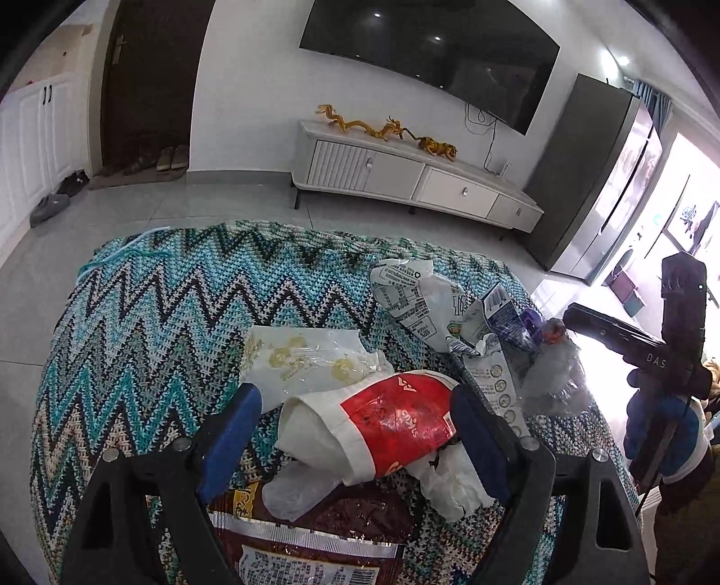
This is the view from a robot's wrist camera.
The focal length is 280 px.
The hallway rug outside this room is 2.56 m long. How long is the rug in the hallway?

2.56 m

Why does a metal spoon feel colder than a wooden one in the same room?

Metal conducts heat away from your hand faster than wood does.

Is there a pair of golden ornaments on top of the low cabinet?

Yes, there is.

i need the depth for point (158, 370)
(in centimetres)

15.7 cm.

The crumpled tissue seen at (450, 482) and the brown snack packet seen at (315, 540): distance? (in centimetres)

8.5 cm.

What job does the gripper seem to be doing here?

Picking up rubbish and wrappers

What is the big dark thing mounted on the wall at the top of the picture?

It is a large flat-screen television that appears to be switched off.

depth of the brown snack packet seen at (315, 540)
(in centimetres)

10.2 cm.

